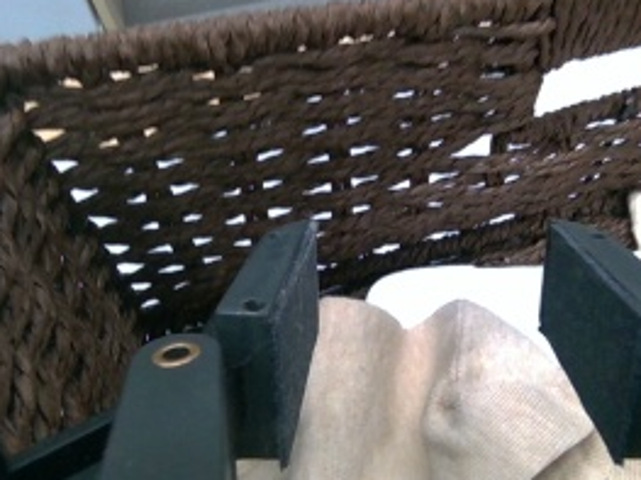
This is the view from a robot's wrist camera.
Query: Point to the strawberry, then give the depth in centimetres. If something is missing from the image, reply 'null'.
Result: null
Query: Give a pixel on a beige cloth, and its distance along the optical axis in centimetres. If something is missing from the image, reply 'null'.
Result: (432,427), 12.9 centimetres
